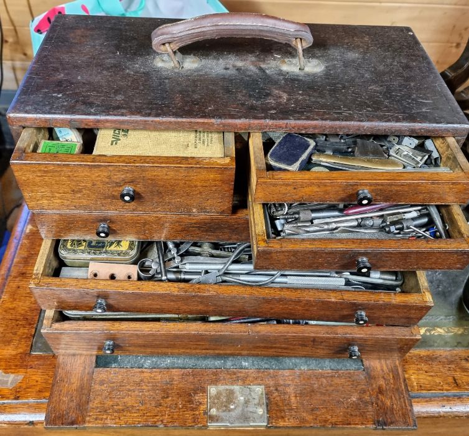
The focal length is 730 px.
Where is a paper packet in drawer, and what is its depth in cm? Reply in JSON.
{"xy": [160, 142], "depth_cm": 64.9}
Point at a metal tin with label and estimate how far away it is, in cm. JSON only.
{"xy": [97, 251], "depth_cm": 72.2}
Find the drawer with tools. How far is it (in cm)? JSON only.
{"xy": [217, 283], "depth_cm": 71.7}
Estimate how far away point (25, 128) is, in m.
0.646
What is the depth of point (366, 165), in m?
0.652
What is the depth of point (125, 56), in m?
0.691
